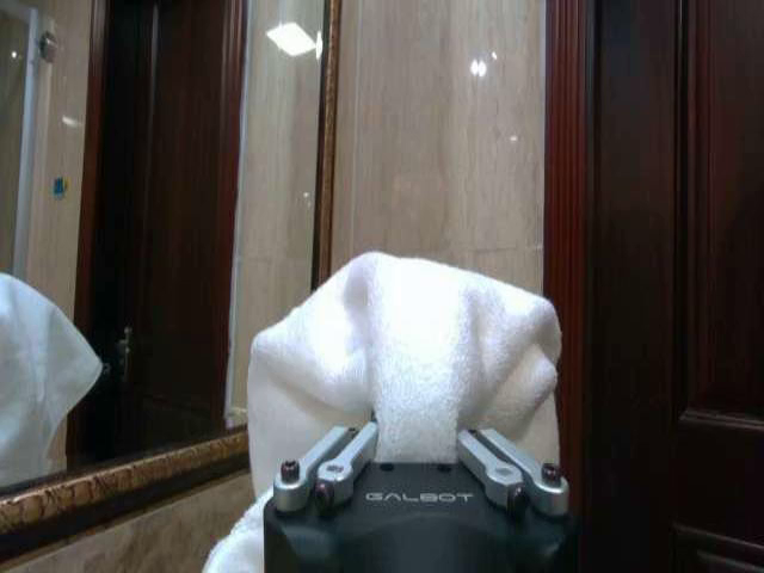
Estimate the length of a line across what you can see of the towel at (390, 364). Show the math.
Real size ≈ 20.4 cm
Endpoints: (248, 379), (560, 347)
Size in pixels = √((560 - 248)² + (379 - 347)²) = 314 px
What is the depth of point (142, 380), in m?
1.19
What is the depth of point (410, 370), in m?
0.19
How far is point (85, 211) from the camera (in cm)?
119.0
